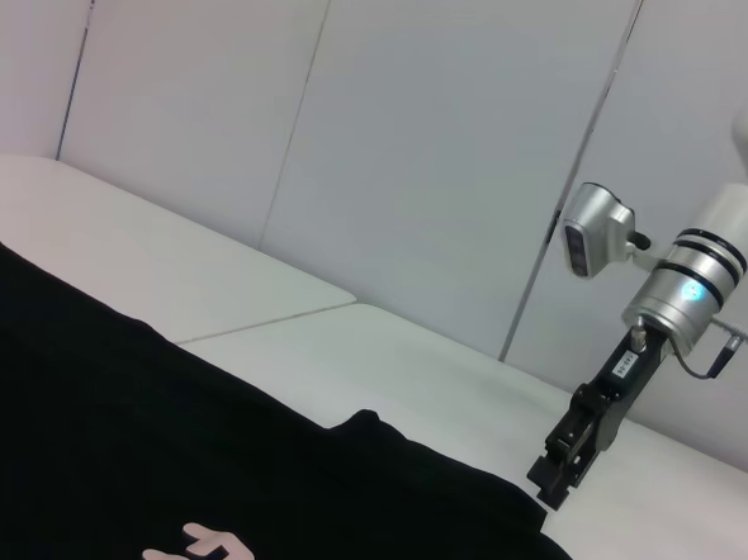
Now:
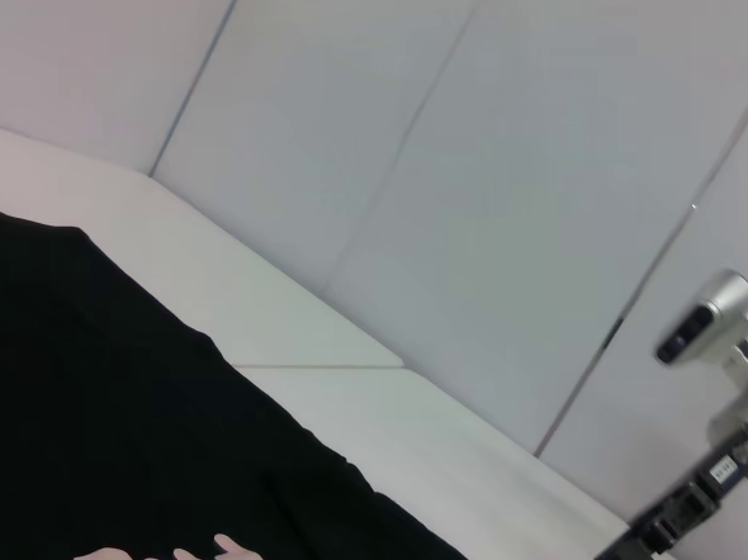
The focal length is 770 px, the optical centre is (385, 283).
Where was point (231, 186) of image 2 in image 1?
[141, 153]
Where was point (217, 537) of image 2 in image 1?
[186, 527]
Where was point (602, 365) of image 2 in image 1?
[547, 260]
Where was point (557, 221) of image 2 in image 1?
[477, 125]
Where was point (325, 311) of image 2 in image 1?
[265, 262]
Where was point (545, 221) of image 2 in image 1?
[465, 127]
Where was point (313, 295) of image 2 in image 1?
[251, 248]
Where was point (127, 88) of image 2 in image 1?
[6, 71]
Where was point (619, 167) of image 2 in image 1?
[528, 58]
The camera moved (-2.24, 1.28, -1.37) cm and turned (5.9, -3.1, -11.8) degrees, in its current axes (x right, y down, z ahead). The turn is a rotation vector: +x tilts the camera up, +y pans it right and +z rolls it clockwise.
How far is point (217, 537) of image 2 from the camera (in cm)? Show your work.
Match in image 1: (186, 527)
Lens distortion: small
Without the rotation = (186, 527) rotated by (-5.9, 3.1, 11.8) degrees = (169, 569)
Parallax in x = 169 - 217 = -48 px
Pixels from centre = 169 - 385 = -216 px
Depth = (focal length * move right - pixels from centre * move ahead) / parallax = (770 * (-2.24) - (-216) * (-1.37)) / (-48) = (-1724.8 - 295.92) / (-48) = -2020.72 / (-48) = 42.1 cm
